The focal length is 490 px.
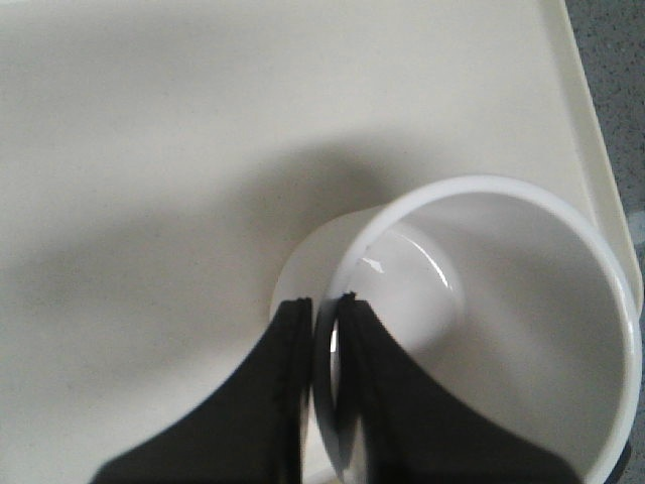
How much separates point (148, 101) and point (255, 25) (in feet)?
0.177

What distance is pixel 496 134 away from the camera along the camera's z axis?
0.242 metres

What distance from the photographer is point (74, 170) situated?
0.176 meters

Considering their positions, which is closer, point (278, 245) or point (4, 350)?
point (4, 350)

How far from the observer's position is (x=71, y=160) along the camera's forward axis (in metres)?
0.176

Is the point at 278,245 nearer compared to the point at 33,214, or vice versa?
the point at 33,214

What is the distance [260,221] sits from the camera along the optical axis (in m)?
0.198

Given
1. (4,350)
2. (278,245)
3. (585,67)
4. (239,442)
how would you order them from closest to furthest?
(239,442)
(4,350)
(278,245)
(585,67)

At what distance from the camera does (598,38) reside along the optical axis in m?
0.273

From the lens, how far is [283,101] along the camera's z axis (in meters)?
0.205

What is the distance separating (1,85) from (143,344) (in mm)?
102

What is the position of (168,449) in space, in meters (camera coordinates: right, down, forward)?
(-0.019, 0.028, 0.061)

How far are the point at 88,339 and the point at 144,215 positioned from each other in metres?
0.047

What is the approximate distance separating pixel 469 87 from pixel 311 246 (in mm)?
113

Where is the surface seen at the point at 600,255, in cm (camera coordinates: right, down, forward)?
(7.9, 1.0, 14.2)

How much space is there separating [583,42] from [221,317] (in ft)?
0.777

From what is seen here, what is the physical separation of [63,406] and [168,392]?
0.111 ft

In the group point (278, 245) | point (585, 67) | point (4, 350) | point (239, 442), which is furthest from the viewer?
point (585, 67)

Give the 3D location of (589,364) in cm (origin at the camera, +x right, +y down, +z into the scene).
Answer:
(7.8, 4.3, 14.7)

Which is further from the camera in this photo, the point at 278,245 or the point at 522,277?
the point at 278,245

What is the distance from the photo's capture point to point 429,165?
228mm

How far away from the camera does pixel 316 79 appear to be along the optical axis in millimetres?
211

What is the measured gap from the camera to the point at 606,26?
276mm
